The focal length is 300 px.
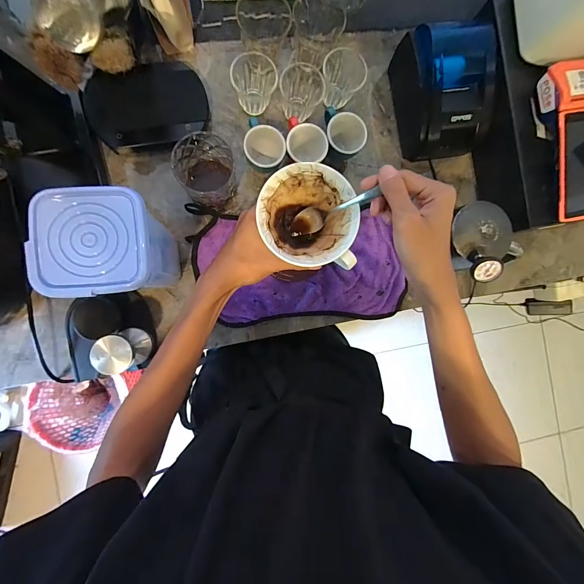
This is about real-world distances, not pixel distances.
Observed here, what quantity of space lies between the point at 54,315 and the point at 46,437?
0.851 meters

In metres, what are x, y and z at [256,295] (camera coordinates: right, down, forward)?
(-0.058, 0.006, 0.506)

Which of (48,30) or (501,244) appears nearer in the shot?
(48,30)

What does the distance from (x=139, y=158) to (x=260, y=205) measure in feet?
0.943

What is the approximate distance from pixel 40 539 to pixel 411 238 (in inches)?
16.07

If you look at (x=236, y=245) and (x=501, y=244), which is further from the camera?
(x=501, y=244)

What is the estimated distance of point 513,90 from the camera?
464 millimetres

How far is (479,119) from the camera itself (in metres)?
0.487

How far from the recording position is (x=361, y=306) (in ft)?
1.725

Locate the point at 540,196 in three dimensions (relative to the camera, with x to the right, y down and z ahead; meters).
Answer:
(0.380, -0.146, 0.465)

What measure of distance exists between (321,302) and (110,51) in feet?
1.400

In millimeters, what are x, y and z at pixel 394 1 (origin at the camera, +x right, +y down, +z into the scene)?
(182, -516, 540)

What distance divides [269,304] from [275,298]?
1.5 centimetres

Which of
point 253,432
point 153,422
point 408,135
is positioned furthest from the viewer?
point 408,135

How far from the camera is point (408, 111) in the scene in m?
0.505

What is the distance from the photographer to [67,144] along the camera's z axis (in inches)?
18.37

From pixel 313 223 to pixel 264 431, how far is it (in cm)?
23.7

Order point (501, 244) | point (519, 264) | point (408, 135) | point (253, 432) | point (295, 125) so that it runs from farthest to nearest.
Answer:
point (519, 264) → point (408, 135) → point (295, 125) → point (501, 244) → point (253, 432)

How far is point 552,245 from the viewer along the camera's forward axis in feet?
1.920

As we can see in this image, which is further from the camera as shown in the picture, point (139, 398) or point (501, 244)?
point (501, 244)

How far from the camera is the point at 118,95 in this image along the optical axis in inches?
19.05

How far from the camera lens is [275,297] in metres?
0.508

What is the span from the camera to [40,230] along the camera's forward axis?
0.293 meters
